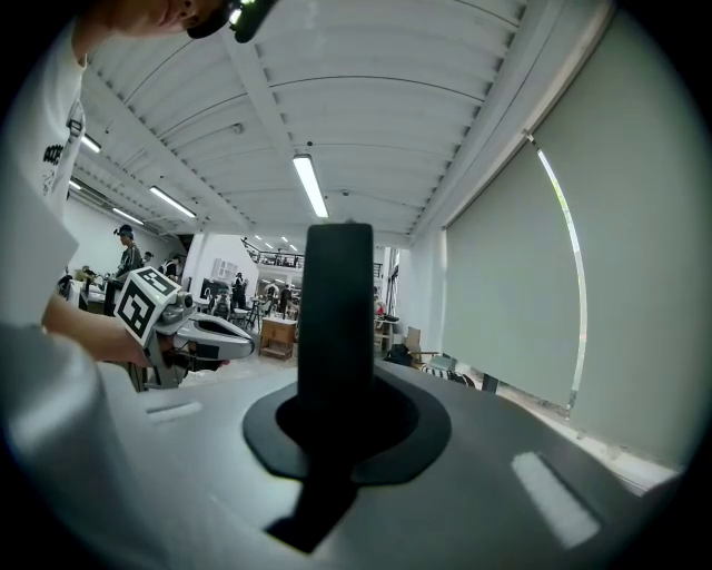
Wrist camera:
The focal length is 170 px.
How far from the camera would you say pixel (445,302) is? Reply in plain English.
The camera sees pixel (445,302) at a depth of 219.6 centimetres.
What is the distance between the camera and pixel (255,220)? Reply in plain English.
Pixel (255,220) is at a depth of 361.4 centimetres.
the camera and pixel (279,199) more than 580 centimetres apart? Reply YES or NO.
NO
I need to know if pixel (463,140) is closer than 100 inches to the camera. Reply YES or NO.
YES
